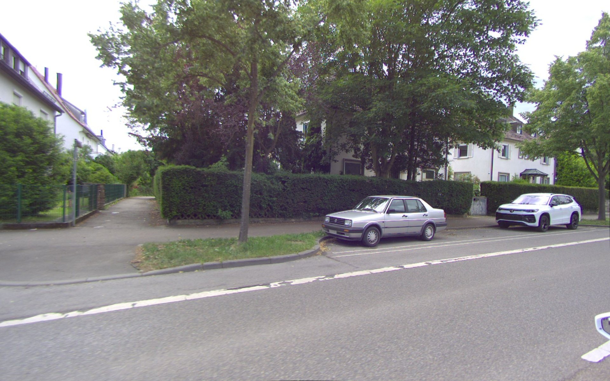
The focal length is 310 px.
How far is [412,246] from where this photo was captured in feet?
28.6

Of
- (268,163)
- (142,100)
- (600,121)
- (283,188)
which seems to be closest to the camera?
(142,100)

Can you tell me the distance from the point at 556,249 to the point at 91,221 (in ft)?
46.5

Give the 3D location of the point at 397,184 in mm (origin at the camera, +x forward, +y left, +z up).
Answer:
(15143, -4375, 375)

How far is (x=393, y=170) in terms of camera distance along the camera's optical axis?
20711mm

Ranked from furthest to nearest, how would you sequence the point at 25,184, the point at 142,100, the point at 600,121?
the point at 600,121, the point at 25,184, the point at 142,100

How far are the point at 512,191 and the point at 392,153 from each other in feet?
30.0

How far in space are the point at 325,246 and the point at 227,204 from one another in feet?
15.2

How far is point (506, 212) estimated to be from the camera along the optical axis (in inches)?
561

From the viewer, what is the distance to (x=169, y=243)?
294 inches

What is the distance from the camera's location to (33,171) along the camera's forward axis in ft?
31.5

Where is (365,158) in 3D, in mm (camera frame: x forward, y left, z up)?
(20715, -3879, 2192)

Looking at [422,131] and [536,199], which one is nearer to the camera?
[536,199]

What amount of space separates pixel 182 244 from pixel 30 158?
253 inches

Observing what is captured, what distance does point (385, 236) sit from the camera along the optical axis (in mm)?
10377

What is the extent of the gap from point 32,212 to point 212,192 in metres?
5.58

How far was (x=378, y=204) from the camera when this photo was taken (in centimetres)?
909

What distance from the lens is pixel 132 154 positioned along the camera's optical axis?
96.9ft

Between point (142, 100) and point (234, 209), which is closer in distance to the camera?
point (142, 100)

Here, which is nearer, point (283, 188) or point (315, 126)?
point (283, 188)

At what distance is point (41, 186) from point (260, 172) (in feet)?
22.5

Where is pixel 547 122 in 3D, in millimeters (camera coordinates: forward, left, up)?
(18632, -14291, 4024)

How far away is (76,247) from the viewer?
690 centimetres
